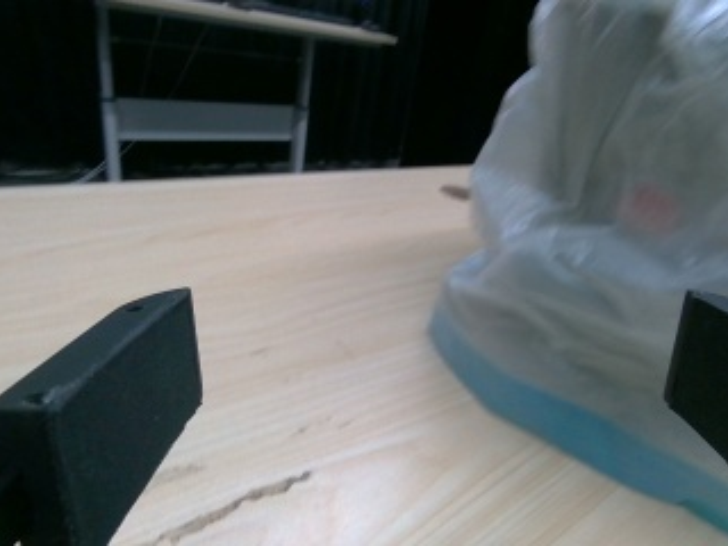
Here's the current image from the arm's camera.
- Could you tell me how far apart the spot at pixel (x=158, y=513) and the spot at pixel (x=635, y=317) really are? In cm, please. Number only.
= 20
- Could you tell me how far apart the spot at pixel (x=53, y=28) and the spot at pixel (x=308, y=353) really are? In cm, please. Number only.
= 209
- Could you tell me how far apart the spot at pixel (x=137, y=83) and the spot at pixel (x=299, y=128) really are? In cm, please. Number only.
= 63
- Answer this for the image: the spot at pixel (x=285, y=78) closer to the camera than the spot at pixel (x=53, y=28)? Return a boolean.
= false
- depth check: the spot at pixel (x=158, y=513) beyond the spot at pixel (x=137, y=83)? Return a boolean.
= false
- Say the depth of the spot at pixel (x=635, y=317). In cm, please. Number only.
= 20
